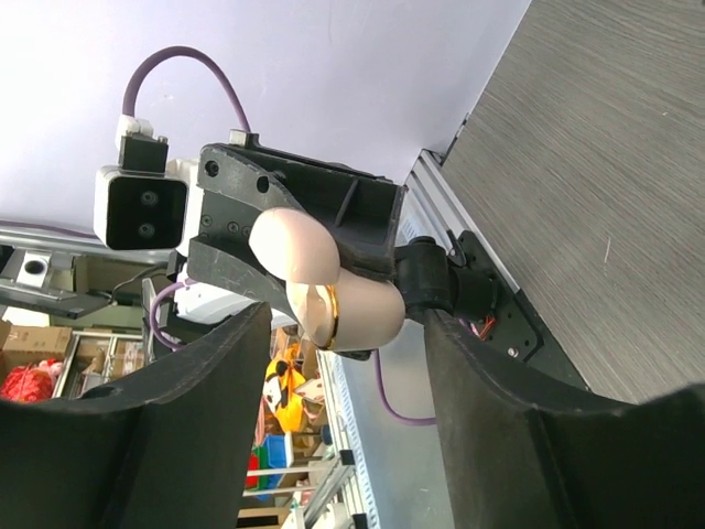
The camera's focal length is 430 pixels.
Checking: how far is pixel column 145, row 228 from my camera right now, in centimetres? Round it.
24cm.

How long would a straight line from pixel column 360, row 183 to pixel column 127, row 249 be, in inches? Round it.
5in.

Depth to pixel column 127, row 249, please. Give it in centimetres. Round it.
23cm.

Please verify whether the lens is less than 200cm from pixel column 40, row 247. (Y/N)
Y.

